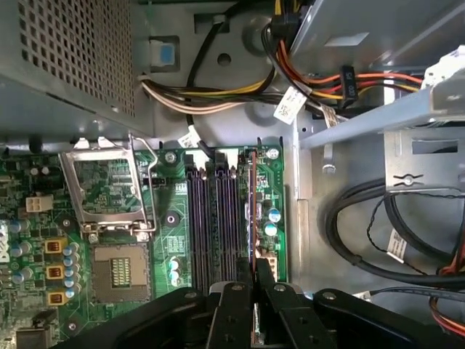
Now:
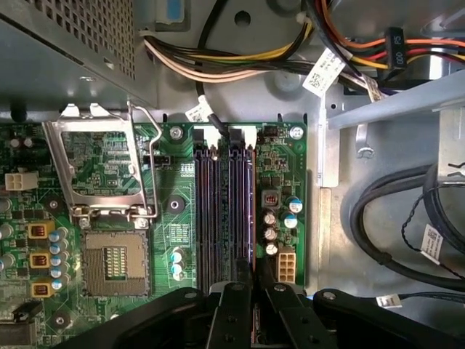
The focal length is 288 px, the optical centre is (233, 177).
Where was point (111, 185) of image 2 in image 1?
[116, 204]
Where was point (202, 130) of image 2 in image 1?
[191, 155]
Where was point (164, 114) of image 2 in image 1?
[160, 141]
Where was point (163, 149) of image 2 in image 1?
[159, 171]
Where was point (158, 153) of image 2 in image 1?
[156, 175]
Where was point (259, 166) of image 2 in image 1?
[243, 183]
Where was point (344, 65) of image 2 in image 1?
[305, 98]
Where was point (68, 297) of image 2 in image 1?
[79, 304]
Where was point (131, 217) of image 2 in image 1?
[134, 231]
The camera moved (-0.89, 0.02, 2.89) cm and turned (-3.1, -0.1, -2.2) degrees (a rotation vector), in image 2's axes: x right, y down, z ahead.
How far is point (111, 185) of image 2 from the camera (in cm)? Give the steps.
In image 1: (116, 204)
Lens distortion: small
Corrected for the turn = (116, 204) rotated by (3.1, 0.1, 2.2) degrees = (116, 184)
Parallax in x = 116 − 111 = 5 px, too small to triangulate
Estimated depth ≈ 17.5 cm
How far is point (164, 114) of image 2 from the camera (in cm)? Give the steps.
In image 1: (160, 141)
Lens distortion: small
Corrected for the turn = (160, 141) rotated by (3.1, 0.1, 2.2) degrees = (162, 122)
Parallax in y = 122 − 114 = 8 px, too small to triangulate
Estimated depth ≈ 18.1 cm
